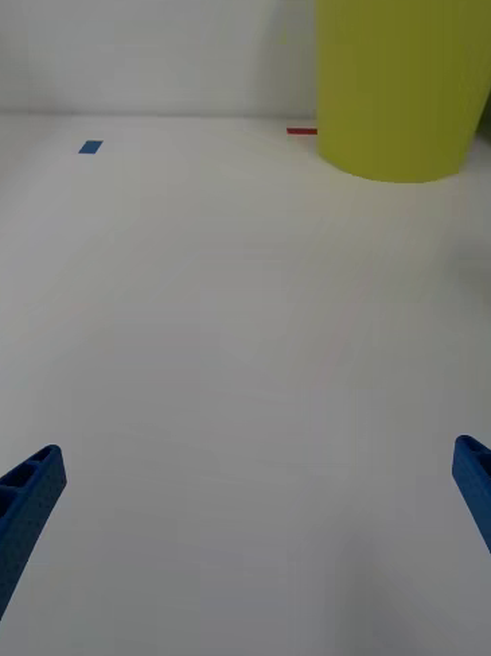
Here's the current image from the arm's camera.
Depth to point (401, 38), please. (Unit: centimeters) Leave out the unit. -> 41.9
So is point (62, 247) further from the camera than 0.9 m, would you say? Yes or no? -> no
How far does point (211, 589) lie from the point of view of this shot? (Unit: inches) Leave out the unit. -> 9.0
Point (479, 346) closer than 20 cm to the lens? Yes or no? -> no
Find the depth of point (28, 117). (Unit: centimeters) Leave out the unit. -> 65.1
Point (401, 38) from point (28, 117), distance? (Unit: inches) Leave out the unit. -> 18.1
